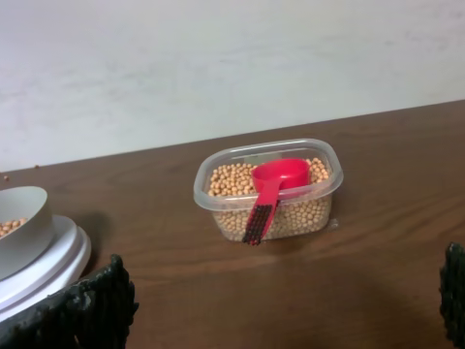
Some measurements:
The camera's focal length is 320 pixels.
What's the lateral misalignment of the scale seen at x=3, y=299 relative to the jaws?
About 0.250 metres to the left, I think.

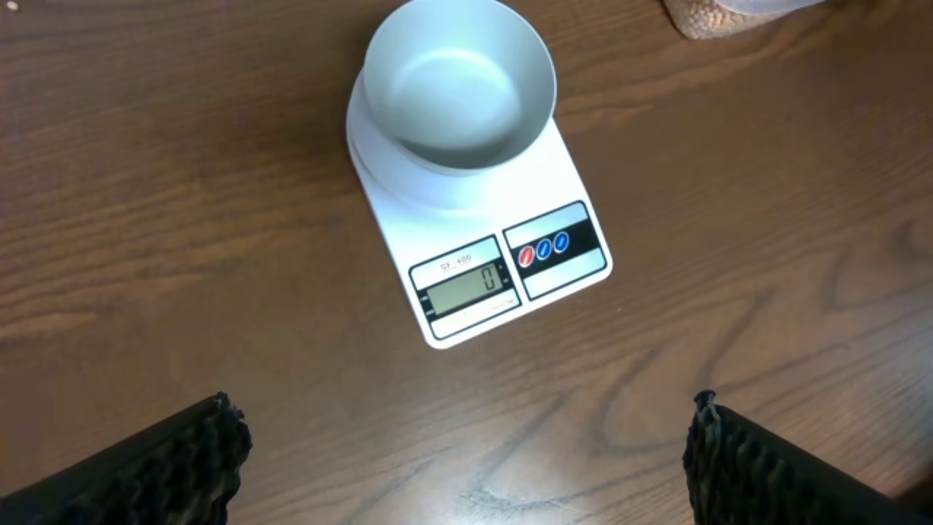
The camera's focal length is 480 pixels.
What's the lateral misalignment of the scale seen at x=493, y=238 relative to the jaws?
About 0.016 metres to the right, I think.

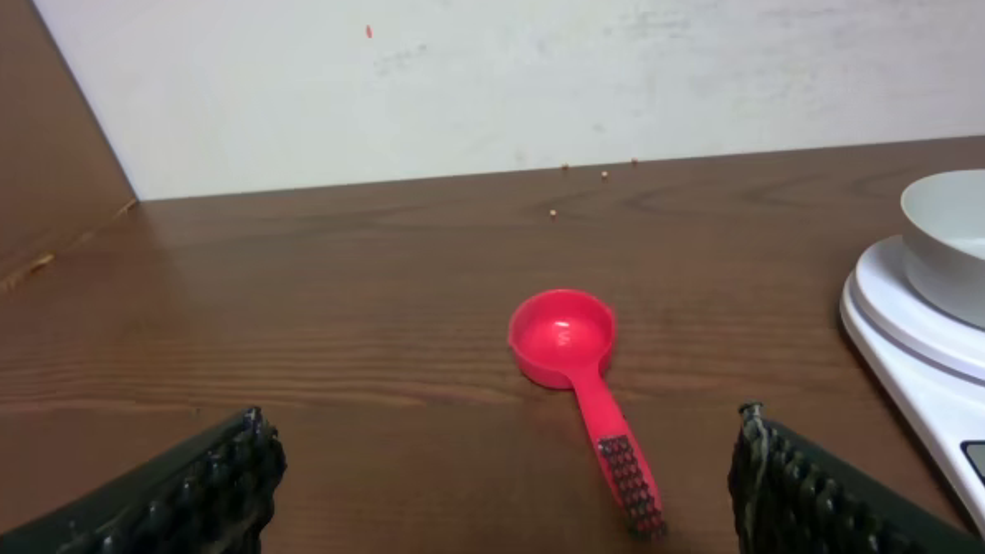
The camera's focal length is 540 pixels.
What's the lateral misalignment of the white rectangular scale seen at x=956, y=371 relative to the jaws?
About 0.224 metres to the right, I think.

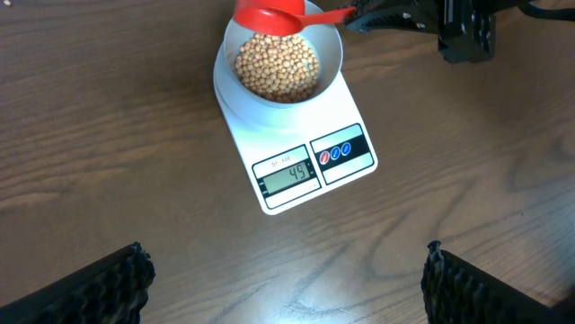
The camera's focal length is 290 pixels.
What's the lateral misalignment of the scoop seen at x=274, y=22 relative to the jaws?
About 0.014 metres to the left, I think.

